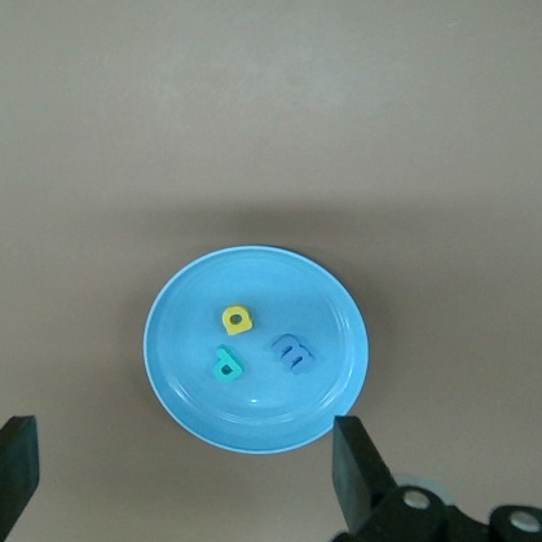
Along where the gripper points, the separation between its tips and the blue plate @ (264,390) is 30 centimetres.
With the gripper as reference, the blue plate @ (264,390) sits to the right.
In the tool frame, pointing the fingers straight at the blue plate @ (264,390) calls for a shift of 5 centimetres right and 11 centimetres down.
